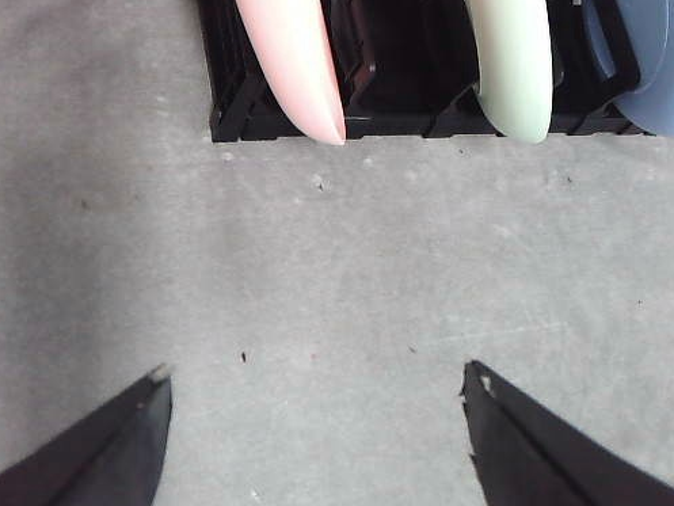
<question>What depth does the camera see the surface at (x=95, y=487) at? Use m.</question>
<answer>0.089 meters</answer>
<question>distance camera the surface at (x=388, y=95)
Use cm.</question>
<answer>43.4 centimeters</answer>
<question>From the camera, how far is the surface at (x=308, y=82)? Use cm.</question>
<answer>28.7 centimeters</answer>
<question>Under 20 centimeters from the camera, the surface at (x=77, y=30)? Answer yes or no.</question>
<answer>no</answer>
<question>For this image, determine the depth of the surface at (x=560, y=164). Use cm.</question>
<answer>49.7 centimeters</answer>
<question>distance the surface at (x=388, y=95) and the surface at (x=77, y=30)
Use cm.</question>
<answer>20.6 centimeters</answer>
